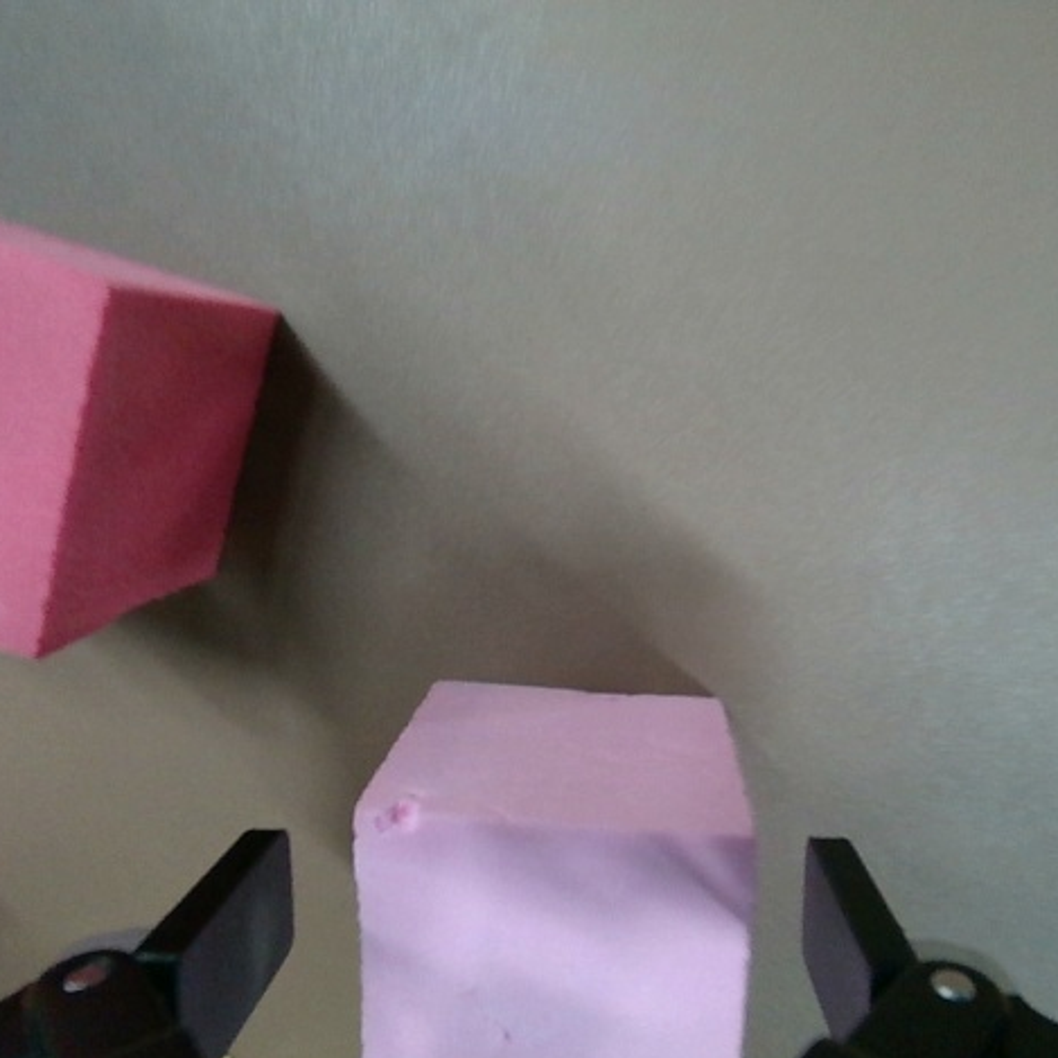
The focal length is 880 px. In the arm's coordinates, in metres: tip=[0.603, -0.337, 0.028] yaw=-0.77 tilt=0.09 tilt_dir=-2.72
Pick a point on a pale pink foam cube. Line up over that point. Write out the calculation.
Pale pink foam cube: at (558, 894)
Spot straight below the gripper: (550, 881)
Error right in the image ≈ 0.006 m
Error up in the image ≈ 0.020 m
Image right, in the arm's axes = (cos(yaw), sin(yaw)) = (cos(-0.77), sin(-0.77)) = (0.718, -0.696)
Image up, in the arm's axes = (-sin(yaw), cos(yaw)) = (0.696, 0.718)
Move = error right × image right + error up × image up = 0.006 × (0.718, -0.696) + 0.020 × (0.696, 0.718) = (0.018, 0.010) m
New position = tip + move = (0.603, -0.337) + (0.018, 0.010) = (0.621, -0.327) m
Distance to move = √(0.018² + 0.010²) = 0.021 m
Lined up to begin with (within 0.02 m)? 0.021 ≥ 0.02, so no
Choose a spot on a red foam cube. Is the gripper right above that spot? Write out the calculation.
Red foam cube: at (43, 441)
Spot straight below the gripper: (550, 881)
Error right in the image ≈ -0.069 m
Error up in the image ≈ 0.085 m
Image right, in the arm's axes = (cos(yaw), sin(yaw)) = (cos(-0.77), sin(-0.77)) = (0.718, -0.696)
Image up, in the arm's axes = (-sin(yaw), cos(yaw)) = (0.696, 0.718)
Move = error right × image right + error up × image up = -0.069 × (0.718, -0.696) + 0.085 × (0.696, 0.718) = (0.010, 0.109) m
New position = tip + move = (0.603, -0.337) + (0.010, 0.109) = (0.613, -0.228) m
Distance to move = √(0.010² + 0.109²) = 0.109 m
Lined up (within 0.02 m)? 0.109 ≥ 0.02, so no
